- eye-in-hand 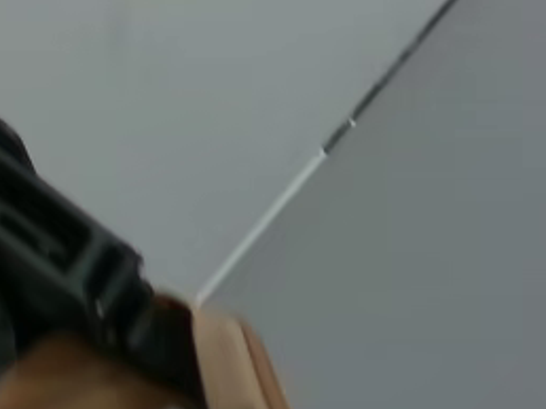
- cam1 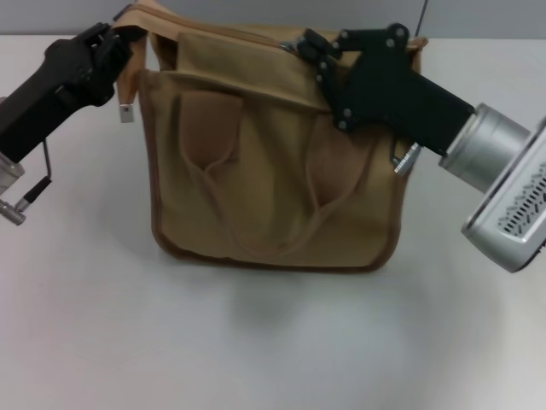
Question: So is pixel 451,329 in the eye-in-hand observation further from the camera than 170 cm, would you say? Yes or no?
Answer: no

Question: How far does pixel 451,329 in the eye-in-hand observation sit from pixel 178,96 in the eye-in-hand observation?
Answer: around 21.1 cm

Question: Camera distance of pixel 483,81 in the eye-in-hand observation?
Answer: around 74.6 cm

